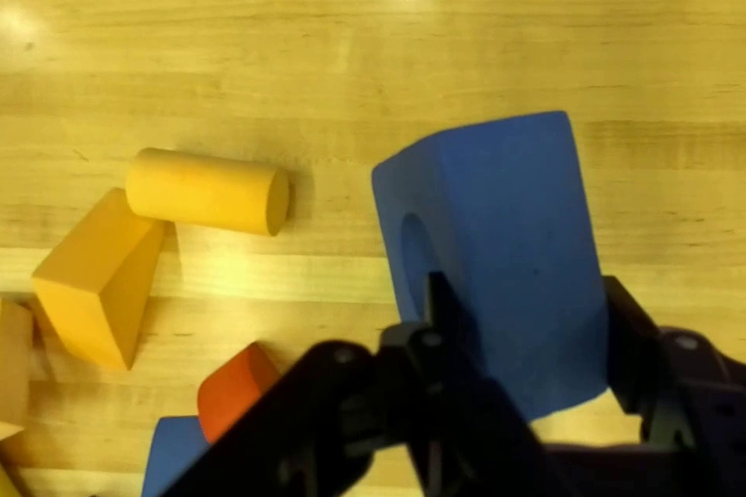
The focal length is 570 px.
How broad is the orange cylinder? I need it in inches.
I'd estimate 1.4 in.

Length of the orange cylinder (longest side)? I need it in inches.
About 3.2 in, I think.

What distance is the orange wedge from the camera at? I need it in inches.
It's about 11.4 in away.

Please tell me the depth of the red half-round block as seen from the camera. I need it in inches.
Maybe 11.8 in.

